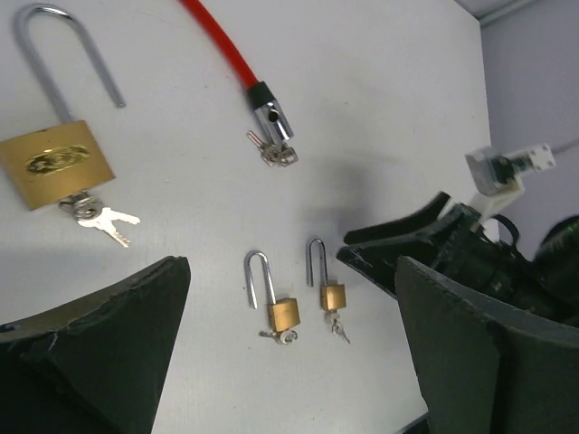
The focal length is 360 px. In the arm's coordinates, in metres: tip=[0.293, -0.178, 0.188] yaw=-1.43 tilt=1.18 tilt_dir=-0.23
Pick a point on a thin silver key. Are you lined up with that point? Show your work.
Thin silver key: pixel (103, 221)
Where the gripper would land if lowered straight down: (150, 269)
Offset right in the picture ≈ -0.038 m
Offset up in the picture ≈ 0.034 m
Picture right, in the arm's axes = (cos(yaw), sin(yaw)) = (cos(-1.43), sin(-1.43)) = (0.140, -0.990)
Picture up, in the arm's axes = (-sin(yaw), cos(yaw)) = (0.990, 0.140)
Move = offset right × picture right + offset up × picture up = -0.038 × (0.140, -0.990) + 0.034 × (0.990, 0.140) = (0.028, 0.042) m
Goal = tip + move = (0.293, -0.178) + (0.028, 0.042) = (0.321, -0.136) m
Distance to move = √(0.028² + 0.042²) = 0.050 m
Lined up (within 0.02 m)? 0.050 ≥ 0.02, so no
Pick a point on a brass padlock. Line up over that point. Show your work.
Brass padlock: pixel (282, 312)
Where the gripper would land if lowered straight down: (150, 269)
Offset right in the picture ≈ 0.123 m
Offset up in the picture ≈ -0.039 m
Picture right, in the arm's axes = (cos(yaw), sin(yaw)) = (cos(-1.43), sin(-1.43)) = (0.140, -0.990)
Picture up, in the arm's axes = (-sin(yaw), cos(yaw)) = (0.990, 0.140)
Move = offset right × picture right + offset up × picture up = 0.123 × (0.140, -0.990) + (-0.039) × (0.990, 0.140) = (-0.021, -0.127) m
Goal = tip + move = (0.293, -0.178) + (-0.021, -0.127) = (0.272, -0.305) m
Distance to move = √((-0.021)² + (-0.127)²) = 0.129 m
Lined up already (within 0.02 m)? 0.129 ≥ 0.02, so no
